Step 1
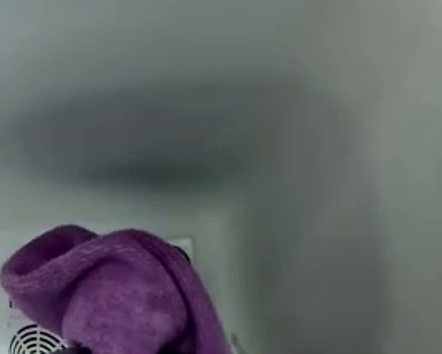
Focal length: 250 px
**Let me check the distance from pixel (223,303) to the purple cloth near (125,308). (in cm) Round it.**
My estimate is 13 cm.

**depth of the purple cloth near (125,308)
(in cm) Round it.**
About 8 cm from the camera.

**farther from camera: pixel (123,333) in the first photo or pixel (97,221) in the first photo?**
That would be pixel (97,221) in the first photo.

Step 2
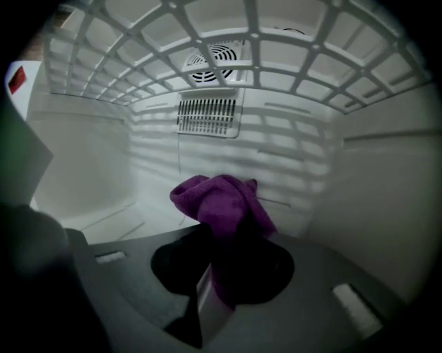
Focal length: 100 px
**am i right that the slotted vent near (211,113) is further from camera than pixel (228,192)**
Yes

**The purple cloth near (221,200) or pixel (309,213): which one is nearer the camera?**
The purple cloth near (221,200), by the look of it.

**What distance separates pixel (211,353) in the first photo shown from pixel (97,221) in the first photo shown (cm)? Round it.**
That's roughly 15 cm.

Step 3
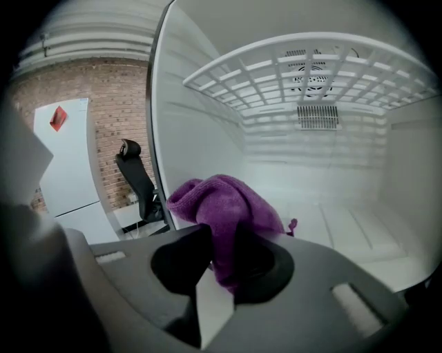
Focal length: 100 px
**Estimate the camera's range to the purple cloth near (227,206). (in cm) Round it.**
Estimated at 9 cm.

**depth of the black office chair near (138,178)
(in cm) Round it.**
Roughly 79 cm.

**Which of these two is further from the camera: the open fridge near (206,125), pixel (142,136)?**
Pixel (142,136) is further.

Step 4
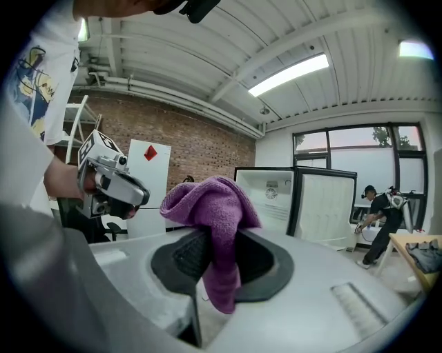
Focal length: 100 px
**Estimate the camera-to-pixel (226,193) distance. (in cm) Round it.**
Looks like 10 cm.

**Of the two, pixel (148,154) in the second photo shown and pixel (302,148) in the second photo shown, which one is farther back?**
pixel (148,154) in the second photo shown

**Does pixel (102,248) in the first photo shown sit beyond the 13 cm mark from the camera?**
No

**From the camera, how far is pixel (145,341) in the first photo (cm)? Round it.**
7 cm.

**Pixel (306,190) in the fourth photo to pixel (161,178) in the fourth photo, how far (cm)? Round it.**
About 139 cm apart.

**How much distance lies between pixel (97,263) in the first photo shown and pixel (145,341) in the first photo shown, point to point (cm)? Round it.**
Best guess: 3 cm.

